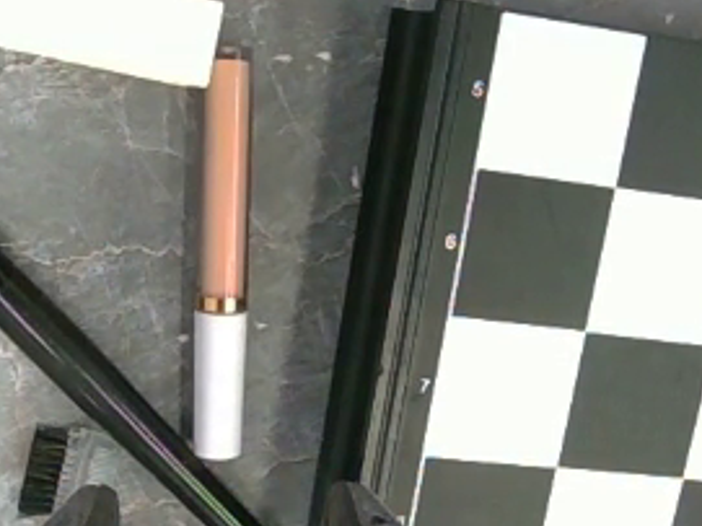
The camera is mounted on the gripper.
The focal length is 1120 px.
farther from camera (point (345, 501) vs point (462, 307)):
point (462, 307)
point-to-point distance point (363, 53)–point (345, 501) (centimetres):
18
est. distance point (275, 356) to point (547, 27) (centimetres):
11
